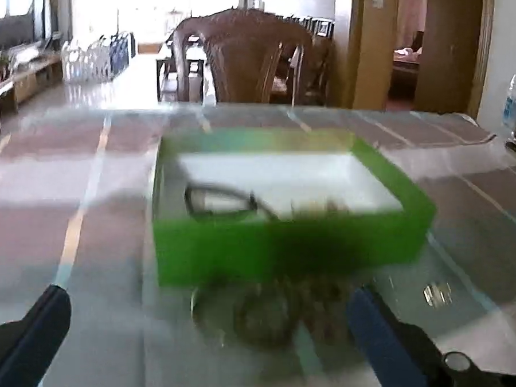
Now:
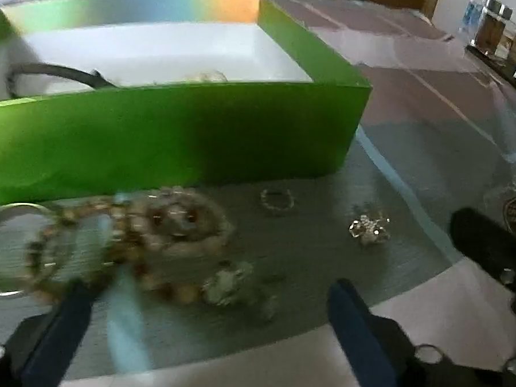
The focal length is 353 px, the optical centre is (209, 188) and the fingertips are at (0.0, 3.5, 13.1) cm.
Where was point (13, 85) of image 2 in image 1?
[188, 200]
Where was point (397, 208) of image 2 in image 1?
[454, 282]
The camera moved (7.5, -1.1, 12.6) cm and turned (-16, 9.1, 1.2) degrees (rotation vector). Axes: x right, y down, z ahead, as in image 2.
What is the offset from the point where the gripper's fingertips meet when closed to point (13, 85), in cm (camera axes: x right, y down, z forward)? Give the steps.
Match in image 1: (188, 200)
Lens distortion: too large to triangulate
Depth ≈ 24.7 cm
Right of the camera ≈ -15.9 cm
Down from the camera ≈ -8.4 cm
From the fingertips = (right, down, depth) - fingertips = (-15.9, -8.4, 24.7) - (0.0, 3.5, 13.1) = (-15.9, -11.9, 11.6) cm
Between the fingers? no
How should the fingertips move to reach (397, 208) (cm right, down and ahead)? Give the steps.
Match in image 1: (454, 282)
Lens distortion: too large to triangulate
Depth ≈ 22.7 cm
Right of the camera ≈ 13.5 cm
Down from the camera ≈ 1.5 cm
From the fingertips = (right, down, depth) - fingertips = (13.5, 1.5, 22.7) - (0.0, 3.5, 13.1) = (13.5, -2.0, 9.6) cm
Between the fingers? no
